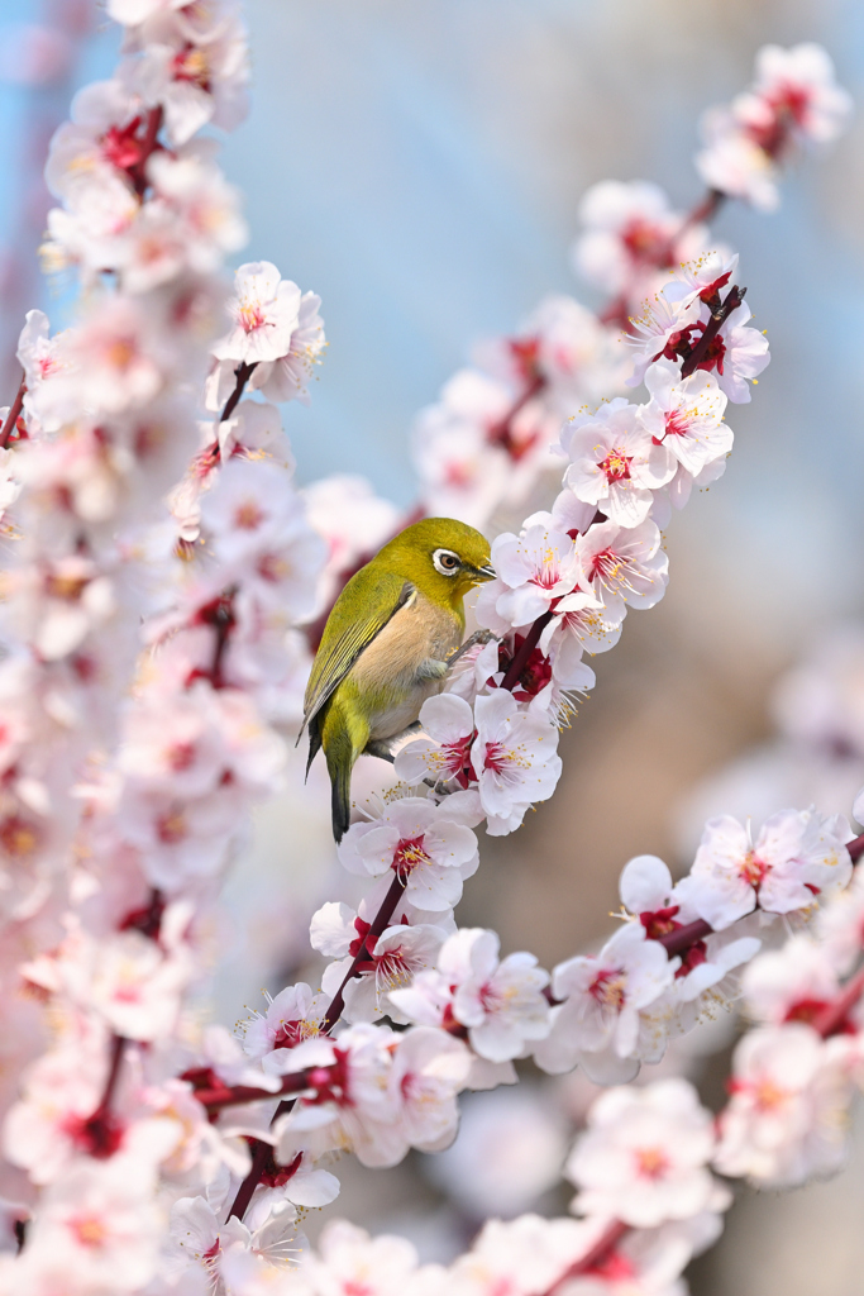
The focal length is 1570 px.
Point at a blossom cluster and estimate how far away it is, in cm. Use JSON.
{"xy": [772, 123], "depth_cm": 48.5}
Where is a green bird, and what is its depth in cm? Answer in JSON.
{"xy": [391, 647], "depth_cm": 44.9}
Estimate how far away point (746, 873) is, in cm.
29.2
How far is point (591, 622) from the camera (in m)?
0.314
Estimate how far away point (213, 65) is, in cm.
26.8
